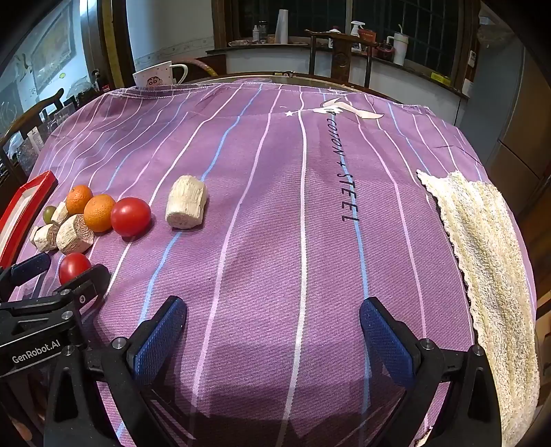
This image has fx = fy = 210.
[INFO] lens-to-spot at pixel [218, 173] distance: 18.0 cm
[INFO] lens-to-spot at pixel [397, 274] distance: 12.1 cm
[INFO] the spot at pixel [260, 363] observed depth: 9.2 cm
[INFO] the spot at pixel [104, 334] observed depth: 9.2 cm
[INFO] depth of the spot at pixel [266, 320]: 10.6 cm
